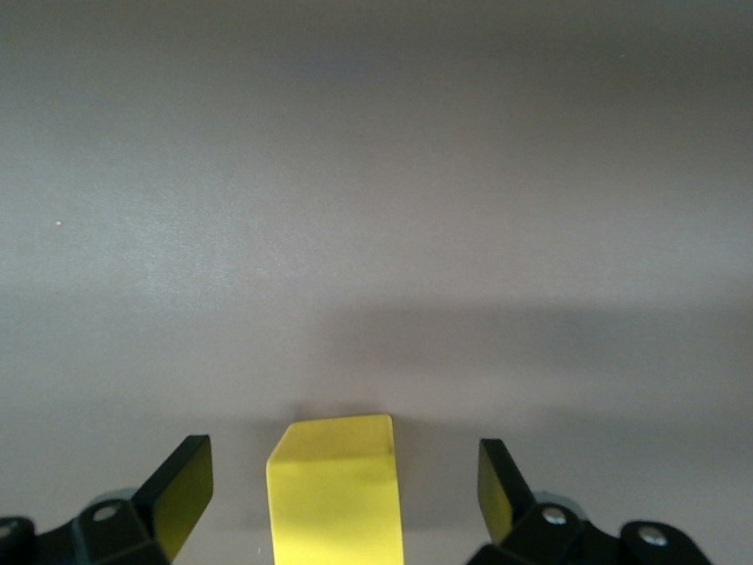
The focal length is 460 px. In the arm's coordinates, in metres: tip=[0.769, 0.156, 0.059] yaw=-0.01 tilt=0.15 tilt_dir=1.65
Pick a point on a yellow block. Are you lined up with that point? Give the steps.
Yellow block: pixel (335, 489)
Going straight down, the gripper lands at: (352, 434)
Offset right in the picture ≈ -0.005 m
Offset up in the picture ≈ -0.015 m
Picture right, in the arm's axes = (cos(yaw), sin(yaw)) = (cos(-0.01), sin(-0.01)) = (1.000, -0.010)
Picture up, in the arm's axes = (-sin(yaw), cos(yaw)) = (0.010, 1.000)
Move = offset right × picture right + offset up × picture up = -0.005 × (1.000, -0.010) + (-0.015) × (0.010, 1.000) = (-0.005, -0.015) m
Goal = tip + move = (0.769, 0.156) + (-0.005, -0.015) = (0.764, 0.141) m
Length of the move = √((-0.005)² + (-0.015)²) = 0.016 m
Lined up (within 0.02 m)? 0.016 < 0.02, so yes
